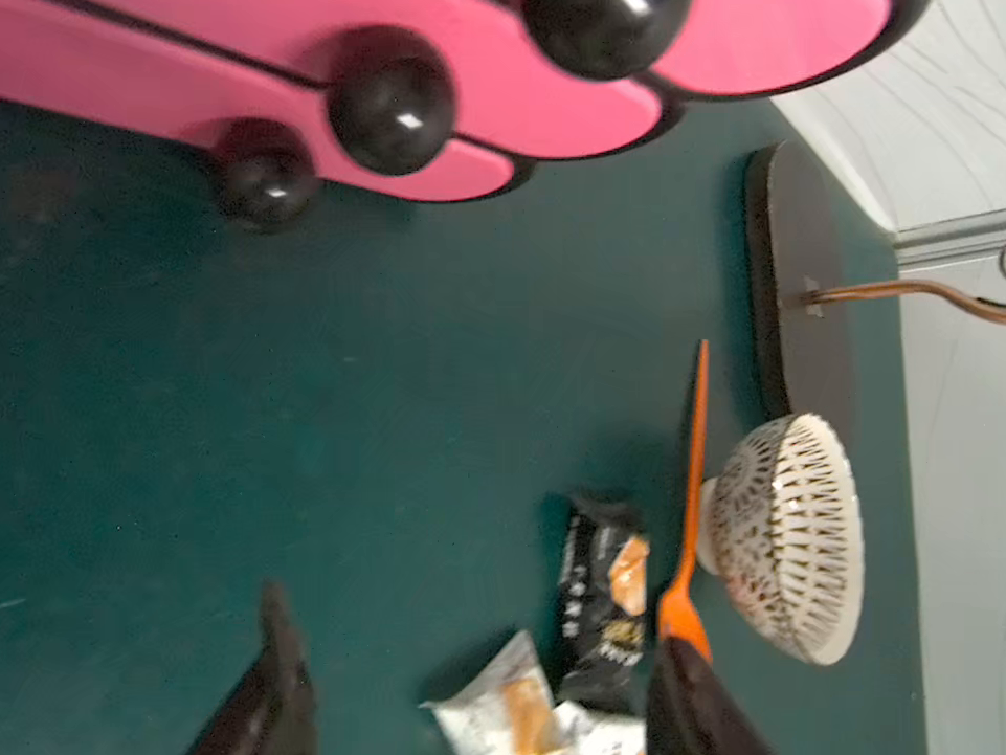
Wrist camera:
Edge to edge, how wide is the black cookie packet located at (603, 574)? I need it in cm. 3.9 centimeters.
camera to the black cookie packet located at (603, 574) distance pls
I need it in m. 0.295 meters.
